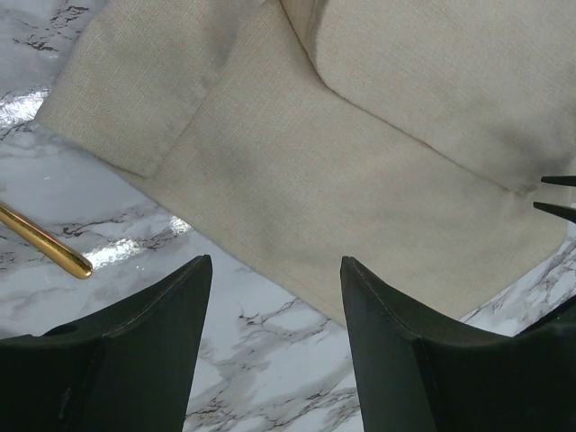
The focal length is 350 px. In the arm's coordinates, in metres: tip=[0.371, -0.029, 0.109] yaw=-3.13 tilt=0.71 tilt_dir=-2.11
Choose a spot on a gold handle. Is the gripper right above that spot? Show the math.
Gold handle: at (58, 252)
Spot straight below the gripper: (223, 212)
Offset right in the picture ≈ -0.095 m
Offset up in the picture ≈ -0.012 m
Picture right, in the arm's axes = (cos(yaw), sin(yaw)) = (cos(-3.13), sin(-3.13)) = (-1.000, -0.012)
Picture up, in the arm's axes = (-sin(yaw), cos(yaw)) = (0.012, -1.000)
Move = offset right × picture right + offset up × picture up = -0.095 × (-1.000, -0.012) + (-0.012) × (0.012, -1.000) = (0.095, 0.013) m
Target = tip + move = (0.371, -0.029) + (0.095, 0.013) = (0.466, -0.016) m
Length of the move = √(0.095² + 0.013²) = 0.096 m
Lined up (within 0.02 m)? 0.096 ≥ 0.02, so no
